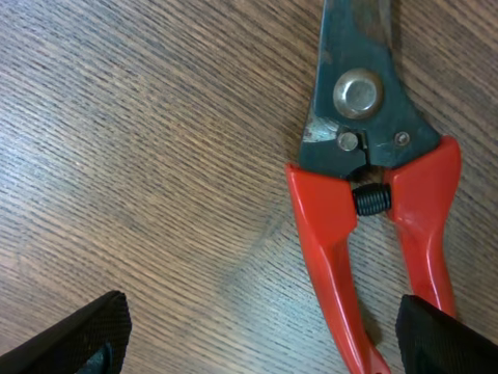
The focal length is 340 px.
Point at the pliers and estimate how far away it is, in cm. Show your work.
Location: (367, 130)
Endpoints: (289, 187), (457, 187)
Span in the image = 457 - 289 = 168 px
Physical span ≈ 5.0 cm
Depth = focal length · physical span / span in the image = 340 · 5.0 / 168 = 10.1 cm
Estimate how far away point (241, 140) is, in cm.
11.2
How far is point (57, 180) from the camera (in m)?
0.119
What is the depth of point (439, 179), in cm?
9.9
